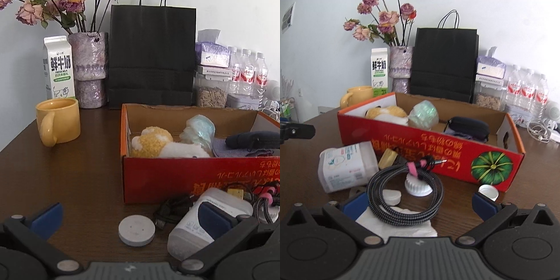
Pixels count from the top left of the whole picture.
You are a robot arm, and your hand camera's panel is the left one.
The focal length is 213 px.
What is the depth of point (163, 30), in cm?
54.0
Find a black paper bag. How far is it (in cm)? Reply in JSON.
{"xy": [152, 55], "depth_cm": 57.5}
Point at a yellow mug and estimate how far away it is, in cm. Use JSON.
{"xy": [58, 125], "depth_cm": 40.7}
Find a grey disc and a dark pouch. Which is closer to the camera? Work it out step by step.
Grey disc: at (136, 230), depth ≈ 22.1 cm
Dark pouch: at (254, 139), depth ≈ 29.2 cm
Depths: 22.1 < 29.2
Closer to the camera: grey disc
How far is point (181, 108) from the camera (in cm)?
43.9
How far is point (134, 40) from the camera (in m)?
0.558
